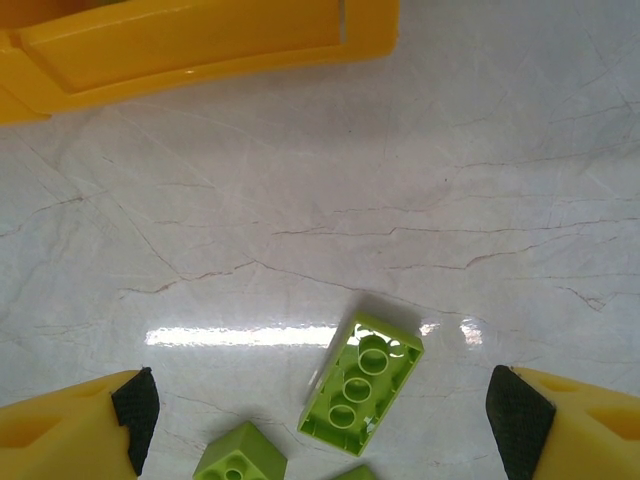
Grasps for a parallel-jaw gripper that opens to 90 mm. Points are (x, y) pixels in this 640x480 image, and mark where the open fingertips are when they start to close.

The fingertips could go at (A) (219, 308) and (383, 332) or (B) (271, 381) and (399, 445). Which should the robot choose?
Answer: B

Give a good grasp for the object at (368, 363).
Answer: [[302, 353], [410, 401]]

